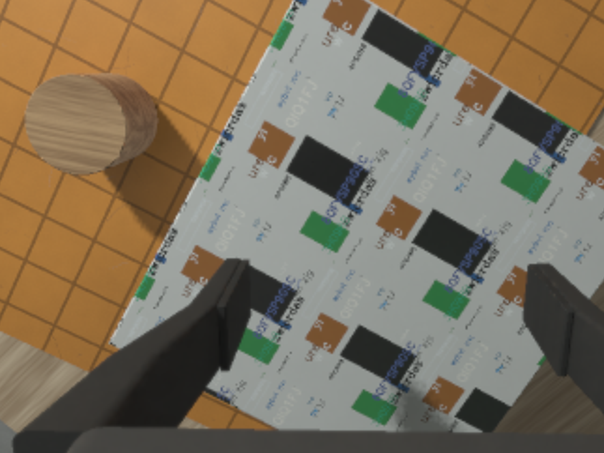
TCP delta to the cylinder located at (90, 120): left: 12.5 centimetres; up: 3.3 centimetres; forward: 10.2 centimetres
required fingertip move to reach the box located at (388, 227): right: 0.3 centimetres; up: 0.3 centimetres; forward: 4.3 centimetres
end effector to pixel (227, 45) axial: 14.3 centimetres
EE vertical move in image to aim at pixel (227, 45): up
wrist cam up-down from the gripper axis to pixel (567, 96): up: 4.0 centimetres
pixel (567, 96) depth along approach from the fingertips: 14.3 centimetres
left/right shift for pixel (567, 96): right: 10.0 centimetres
